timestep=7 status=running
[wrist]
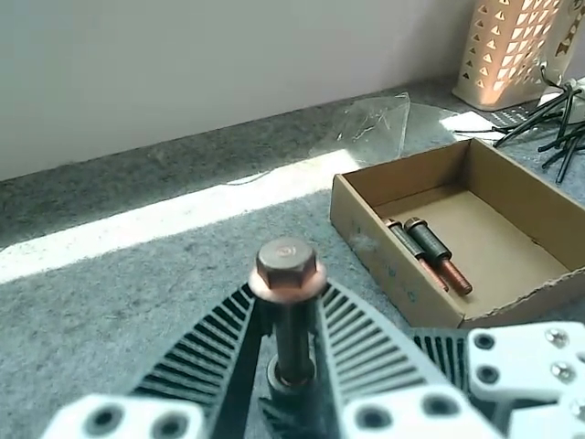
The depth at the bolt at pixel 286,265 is 10.1 centimeters.
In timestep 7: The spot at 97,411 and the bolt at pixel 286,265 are 4.9 centimeters apart.
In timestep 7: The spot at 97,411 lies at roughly 7.1 centimeters from the camera.
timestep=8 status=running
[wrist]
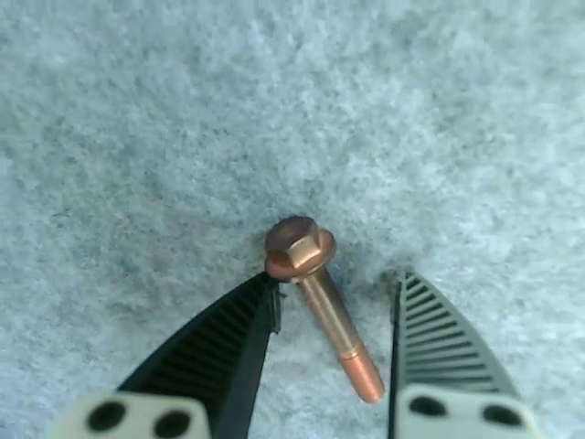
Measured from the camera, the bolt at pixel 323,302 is 13.4 centimeters away.
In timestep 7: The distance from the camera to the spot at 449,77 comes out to 61.1 centimeters.
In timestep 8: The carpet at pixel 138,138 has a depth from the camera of 13.7 centimeters.
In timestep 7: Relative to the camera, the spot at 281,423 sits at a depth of 13.1 centimeters.
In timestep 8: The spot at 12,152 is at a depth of 15.0 centimeters.
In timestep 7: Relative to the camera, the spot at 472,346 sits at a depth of 11.9 centimeters.
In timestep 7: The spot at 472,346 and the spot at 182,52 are 40.1 centimeters apart.
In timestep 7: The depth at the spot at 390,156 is 44.9 centimeters.
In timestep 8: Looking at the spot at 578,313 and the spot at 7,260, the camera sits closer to the spot at 578,313.
